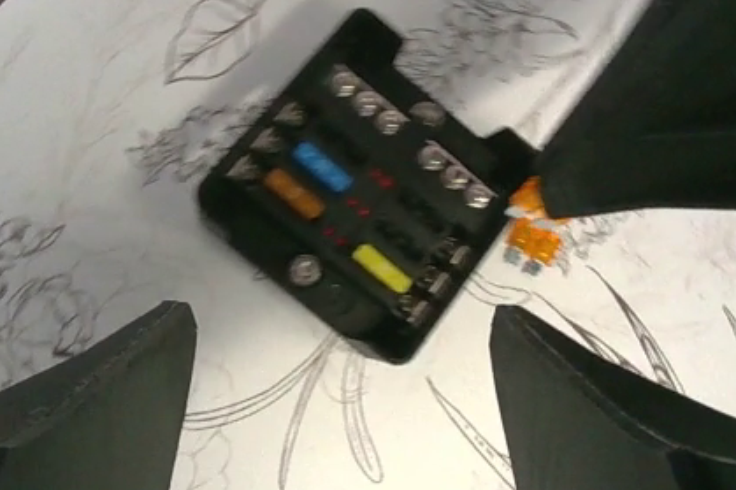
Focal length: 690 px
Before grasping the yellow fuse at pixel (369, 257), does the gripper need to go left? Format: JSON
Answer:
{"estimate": false}
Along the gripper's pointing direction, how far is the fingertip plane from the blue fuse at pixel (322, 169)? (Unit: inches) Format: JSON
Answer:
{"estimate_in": 2.9}
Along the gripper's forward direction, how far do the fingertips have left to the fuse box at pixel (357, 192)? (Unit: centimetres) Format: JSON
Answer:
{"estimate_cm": 7.4}
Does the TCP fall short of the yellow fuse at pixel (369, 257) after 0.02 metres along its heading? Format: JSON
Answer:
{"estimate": true}
